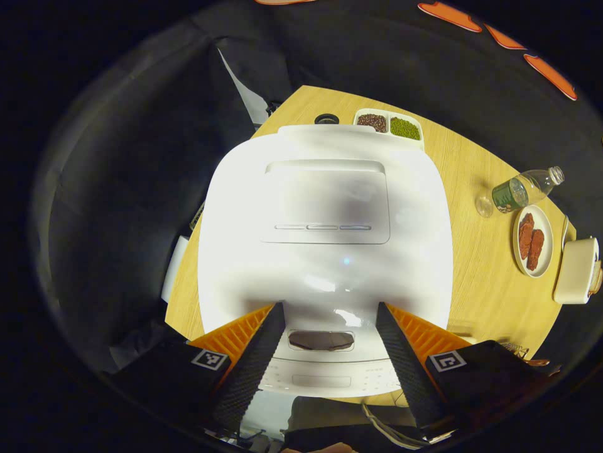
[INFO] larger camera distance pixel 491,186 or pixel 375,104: pixel 375,104
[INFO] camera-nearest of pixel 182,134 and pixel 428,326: pixel 428,326
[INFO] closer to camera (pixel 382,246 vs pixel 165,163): pixel 382,246
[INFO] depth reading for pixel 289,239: 176 millimetres
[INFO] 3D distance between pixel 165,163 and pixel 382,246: 801 millimetres
